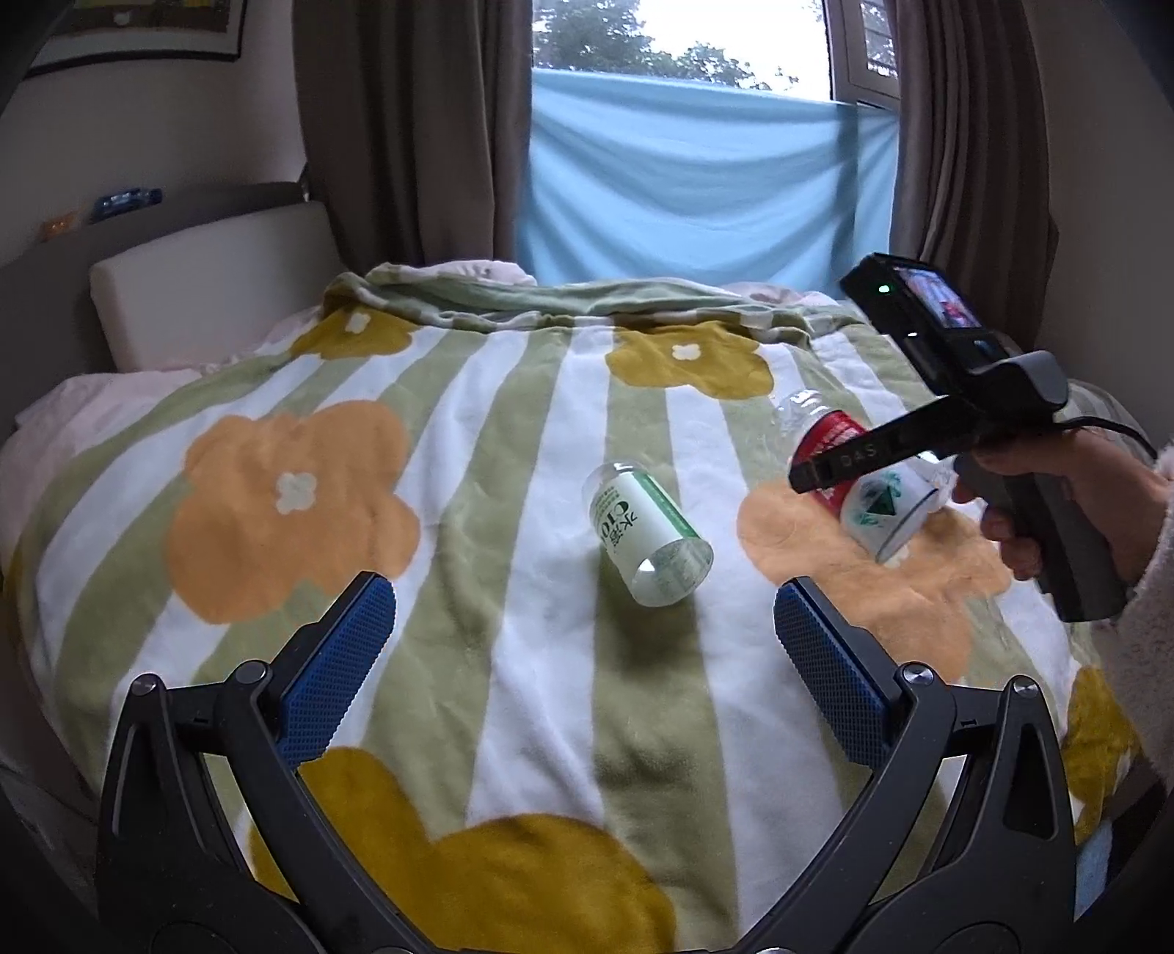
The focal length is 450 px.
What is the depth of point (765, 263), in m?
1.121
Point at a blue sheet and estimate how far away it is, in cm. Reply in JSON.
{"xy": [698, 184], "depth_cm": 102.5}
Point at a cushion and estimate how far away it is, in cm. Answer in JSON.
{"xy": [213, 287], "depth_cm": 57.5}
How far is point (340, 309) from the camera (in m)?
0.694
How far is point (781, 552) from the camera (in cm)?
34.3
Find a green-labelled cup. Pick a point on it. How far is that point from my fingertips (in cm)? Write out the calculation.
Where the fingertips would meet: at (586, 567), depth ≈ 13.1 cm
Green-labelled cup: at (646, 536), depth ≈ 28.7 cm
Forward = object depth - fingertip depth = 28.7 - 13.1 = 15.6 cm
Right of the fingertips ≈ 3.9 cm
Down from the fingertips ≈ 2.2 cm
Distance = √(forward² + right² + down²) = √(15.6² + 3.9² + 2.2²) = 16.2 cm
